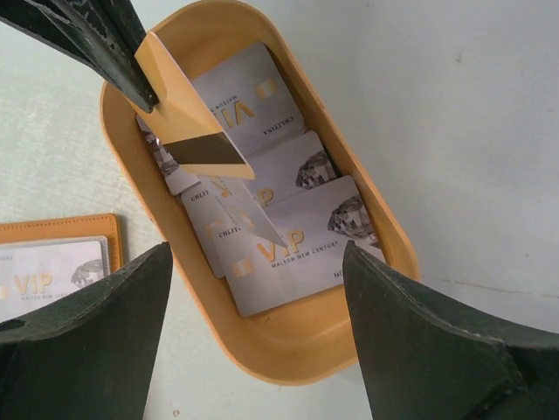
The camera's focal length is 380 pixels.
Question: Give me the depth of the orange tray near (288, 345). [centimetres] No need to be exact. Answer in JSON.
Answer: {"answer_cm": 21}

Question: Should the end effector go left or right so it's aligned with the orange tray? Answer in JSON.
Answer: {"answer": "right"}

